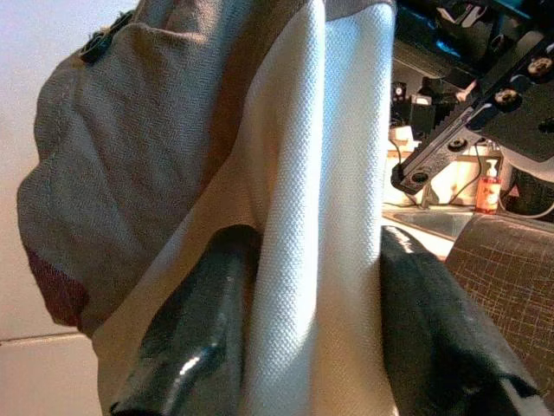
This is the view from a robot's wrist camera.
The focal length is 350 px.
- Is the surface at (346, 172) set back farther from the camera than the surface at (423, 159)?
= nope
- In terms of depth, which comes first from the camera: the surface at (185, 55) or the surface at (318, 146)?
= surface at (318, 146)
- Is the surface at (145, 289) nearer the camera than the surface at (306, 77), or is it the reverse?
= surface at (306, 77)
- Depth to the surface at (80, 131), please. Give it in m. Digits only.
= 0.113
